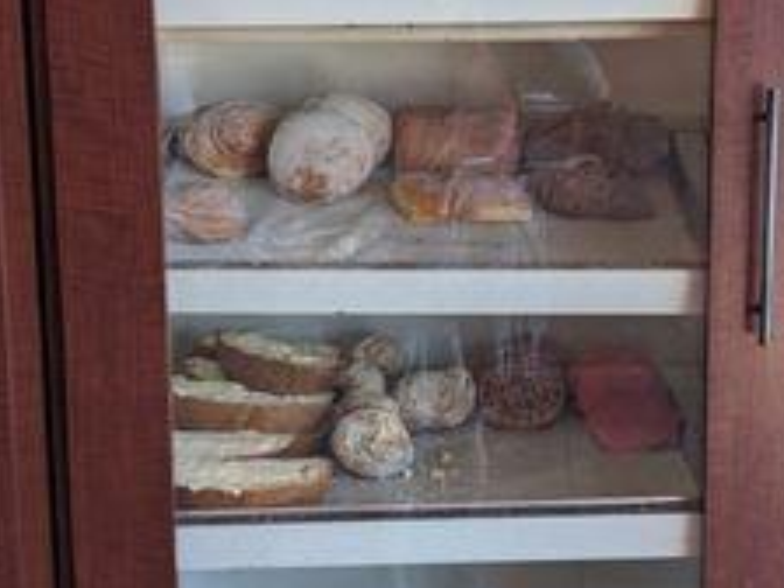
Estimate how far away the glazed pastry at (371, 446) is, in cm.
162.5
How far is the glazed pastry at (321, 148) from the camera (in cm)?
162.9
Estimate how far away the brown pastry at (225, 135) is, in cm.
156.5
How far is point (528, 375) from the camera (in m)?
1.646
